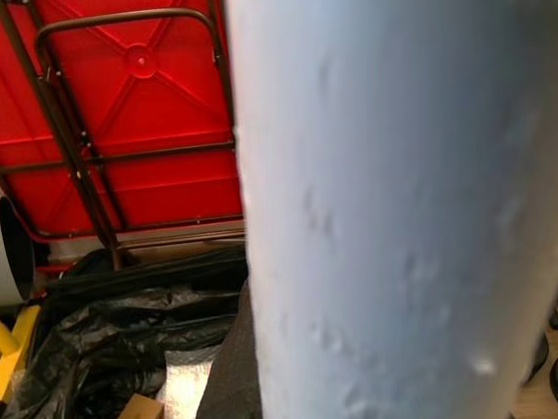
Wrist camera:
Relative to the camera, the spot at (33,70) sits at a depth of seven hundred eighty-eight millimetres.
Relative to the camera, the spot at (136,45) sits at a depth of eight hundred twenty-nine millimetres.
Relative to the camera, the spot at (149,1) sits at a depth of seven hundred eighty-nine millimetres.
